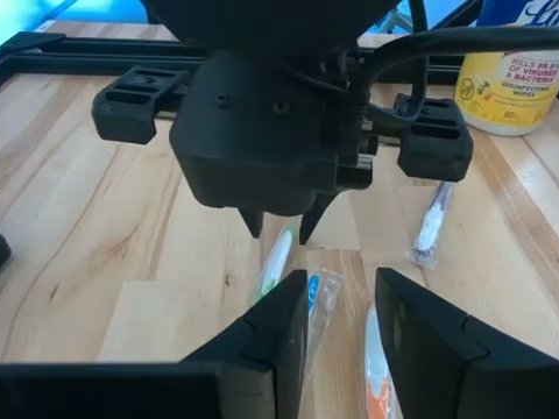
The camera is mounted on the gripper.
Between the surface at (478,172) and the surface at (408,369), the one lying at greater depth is the surface at (478,172).
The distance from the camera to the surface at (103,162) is 37.7 cm.
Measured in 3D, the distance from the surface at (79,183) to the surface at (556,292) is 40.8 cm.
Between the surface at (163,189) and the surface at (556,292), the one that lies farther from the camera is the surface at (163,189).
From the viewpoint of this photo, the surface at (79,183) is 35.6 cm away.
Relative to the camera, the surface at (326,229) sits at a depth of 31.3 cm.
